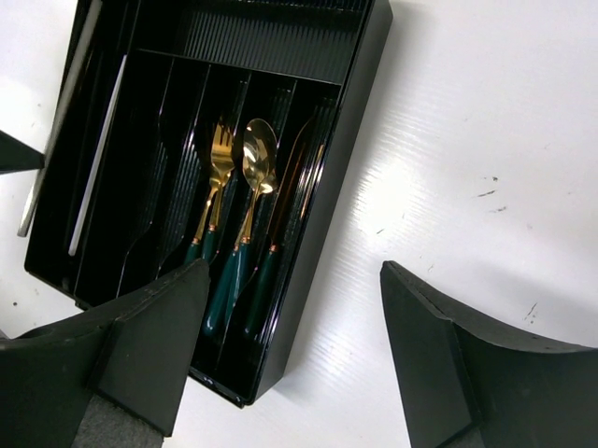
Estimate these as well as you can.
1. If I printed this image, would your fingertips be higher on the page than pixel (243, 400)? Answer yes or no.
yes
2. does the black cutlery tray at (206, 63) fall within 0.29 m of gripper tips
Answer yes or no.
yes
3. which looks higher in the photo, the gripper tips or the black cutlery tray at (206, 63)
the black cutlery tray at (206, 63)
